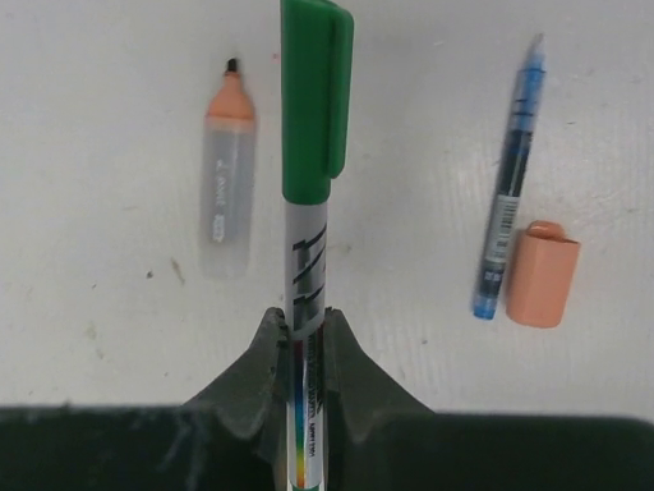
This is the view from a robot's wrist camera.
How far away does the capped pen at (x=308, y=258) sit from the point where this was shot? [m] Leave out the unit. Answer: 0.115
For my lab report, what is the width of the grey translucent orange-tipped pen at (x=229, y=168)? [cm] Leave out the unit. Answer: 2.4
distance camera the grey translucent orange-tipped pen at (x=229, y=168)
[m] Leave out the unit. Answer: 0.228
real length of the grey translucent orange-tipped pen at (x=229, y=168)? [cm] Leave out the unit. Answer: 10.2
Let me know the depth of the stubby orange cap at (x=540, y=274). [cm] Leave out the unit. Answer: 21.2
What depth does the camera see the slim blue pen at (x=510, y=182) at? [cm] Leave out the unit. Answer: 21.3
